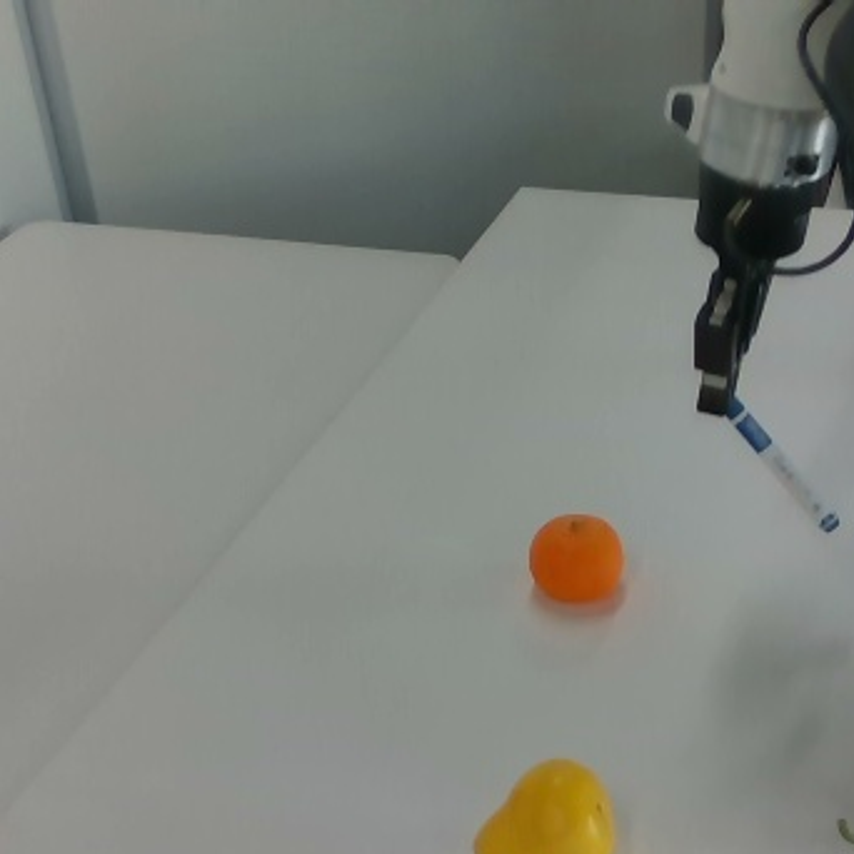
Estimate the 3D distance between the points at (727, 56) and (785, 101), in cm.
4.8
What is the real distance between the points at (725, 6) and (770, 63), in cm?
4.7
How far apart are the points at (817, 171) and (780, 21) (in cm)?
10.3
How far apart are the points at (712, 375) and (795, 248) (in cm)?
10.9
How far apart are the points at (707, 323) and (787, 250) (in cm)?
7.1
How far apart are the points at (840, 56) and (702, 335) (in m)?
0.223
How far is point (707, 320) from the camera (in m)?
1.015
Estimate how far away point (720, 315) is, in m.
1.015
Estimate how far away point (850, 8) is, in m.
0.913
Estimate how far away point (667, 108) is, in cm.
104.7
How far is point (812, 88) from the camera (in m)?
0.938
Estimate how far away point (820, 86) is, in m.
0.940
